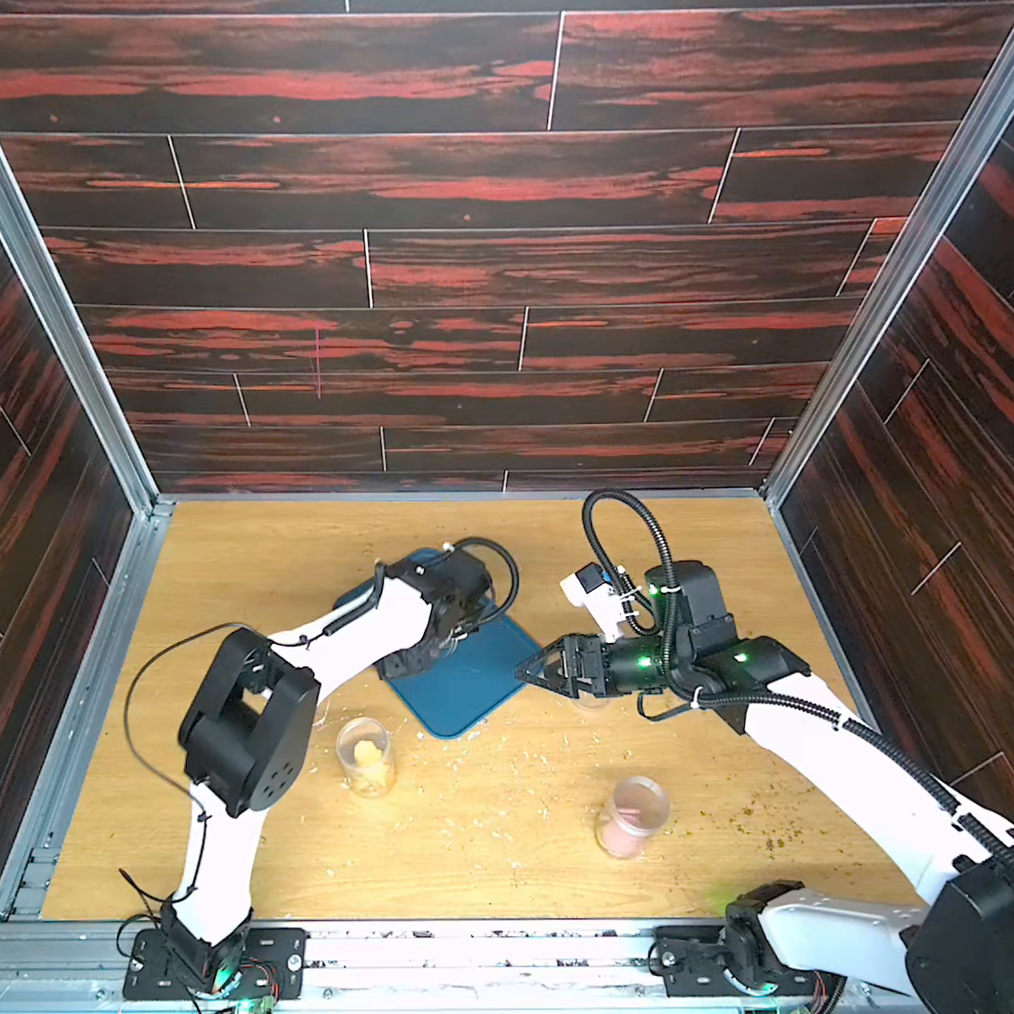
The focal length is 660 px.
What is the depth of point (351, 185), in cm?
82.0
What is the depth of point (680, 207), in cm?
84.3
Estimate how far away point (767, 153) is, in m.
0.798
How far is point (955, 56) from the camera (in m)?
0.733
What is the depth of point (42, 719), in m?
0.944
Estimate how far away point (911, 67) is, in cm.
73.5
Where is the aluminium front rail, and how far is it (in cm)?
(372, 977), 75.1 cm
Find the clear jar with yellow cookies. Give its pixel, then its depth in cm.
(365, 747), 86.0 cm
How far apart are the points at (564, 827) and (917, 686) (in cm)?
53.8
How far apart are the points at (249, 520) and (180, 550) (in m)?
0.133
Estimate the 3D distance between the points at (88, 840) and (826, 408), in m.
1.276
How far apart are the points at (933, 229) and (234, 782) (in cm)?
106.7
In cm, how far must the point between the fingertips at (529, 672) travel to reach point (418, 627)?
18.0
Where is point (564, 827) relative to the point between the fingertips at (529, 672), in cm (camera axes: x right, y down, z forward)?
5.9, 21.6, 8.5
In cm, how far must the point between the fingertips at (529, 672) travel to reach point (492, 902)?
29.0
